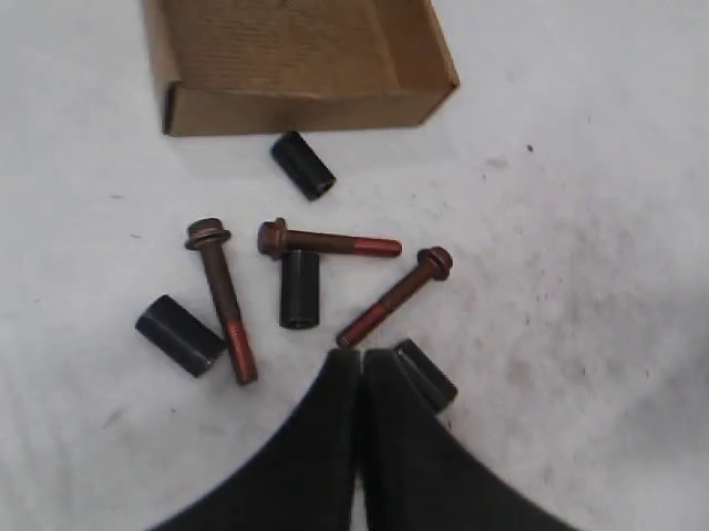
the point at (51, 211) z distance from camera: 0.226m
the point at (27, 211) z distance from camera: 0.222m
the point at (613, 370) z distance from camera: 0.297m
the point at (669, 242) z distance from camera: 0.353m
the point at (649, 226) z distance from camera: 0.352m
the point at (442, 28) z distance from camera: 0.354m
